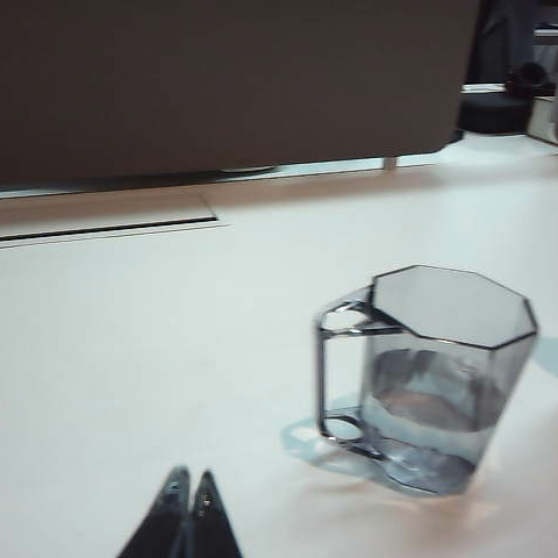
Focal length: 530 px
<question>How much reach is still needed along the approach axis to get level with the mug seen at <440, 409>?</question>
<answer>13 cm</answer>
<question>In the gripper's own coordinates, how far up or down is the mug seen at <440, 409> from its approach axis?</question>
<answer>10 cm down</answer>
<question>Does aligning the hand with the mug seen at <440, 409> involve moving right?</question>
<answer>yes</answer>
